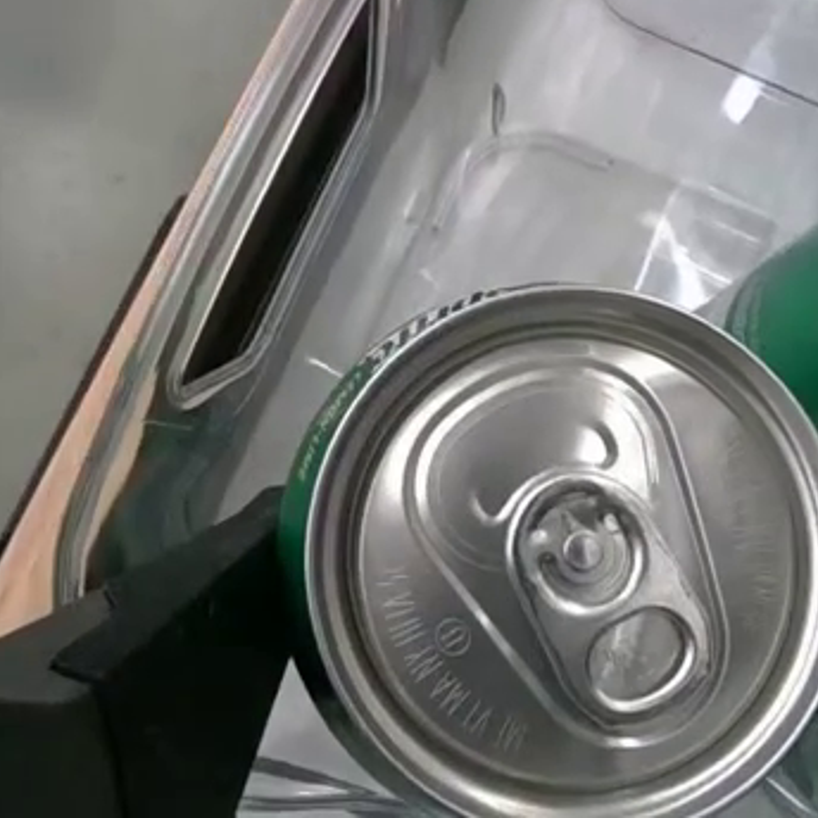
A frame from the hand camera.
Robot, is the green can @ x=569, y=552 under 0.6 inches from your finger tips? no
